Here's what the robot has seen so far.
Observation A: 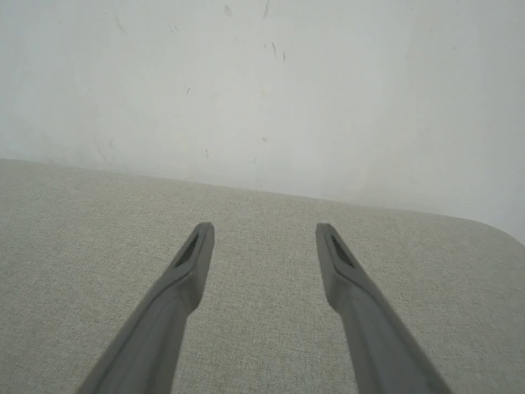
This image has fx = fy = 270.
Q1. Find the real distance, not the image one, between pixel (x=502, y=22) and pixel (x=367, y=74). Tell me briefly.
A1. Close to 0.197m.

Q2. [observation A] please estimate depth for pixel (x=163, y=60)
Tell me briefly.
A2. 0.512m or so.

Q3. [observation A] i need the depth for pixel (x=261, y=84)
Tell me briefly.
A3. 0.500m or so.

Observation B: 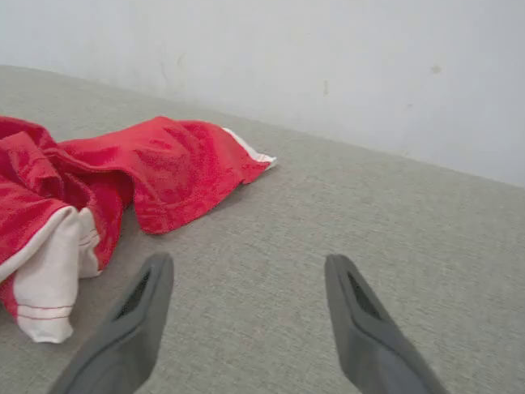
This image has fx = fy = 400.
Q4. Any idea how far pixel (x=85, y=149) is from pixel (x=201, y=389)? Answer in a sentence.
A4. I get 0.168m.

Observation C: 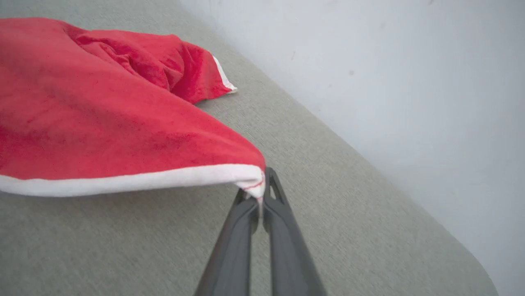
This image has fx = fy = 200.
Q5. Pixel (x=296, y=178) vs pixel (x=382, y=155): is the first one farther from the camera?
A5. no

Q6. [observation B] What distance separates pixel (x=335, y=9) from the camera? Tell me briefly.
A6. About 0.485m.

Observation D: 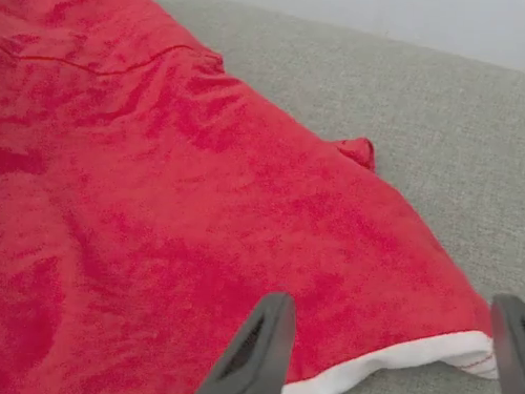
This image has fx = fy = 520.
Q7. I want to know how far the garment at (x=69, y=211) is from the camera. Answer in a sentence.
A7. The garment at (x=69, y=211) sits about 0.230m away.

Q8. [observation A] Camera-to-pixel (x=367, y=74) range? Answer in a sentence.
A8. It's 0.456m away.

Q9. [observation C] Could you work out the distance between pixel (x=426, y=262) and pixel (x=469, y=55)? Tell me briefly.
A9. Looks like 0.291m.

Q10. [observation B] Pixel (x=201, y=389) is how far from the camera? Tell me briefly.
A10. 0.177m.

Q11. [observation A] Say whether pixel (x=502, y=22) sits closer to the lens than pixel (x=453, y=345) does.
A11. no

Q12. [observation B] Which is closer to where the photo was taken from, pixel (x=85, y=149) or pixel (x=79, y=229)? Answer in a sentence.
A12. Pretty sure it's pixel (x=79, y=229).

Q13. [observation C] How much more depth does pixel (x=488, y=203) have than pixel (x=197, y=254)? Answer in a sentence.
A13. It's 0.171m farther away.

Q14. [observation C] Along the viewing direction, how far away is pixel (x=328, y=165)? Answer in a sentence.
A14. The camera is 0.286m from pixel (x=328, y=165).

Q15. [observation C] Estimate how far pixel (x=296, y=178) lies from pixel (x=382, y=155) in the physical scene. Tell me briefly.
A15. roughly 0.280m

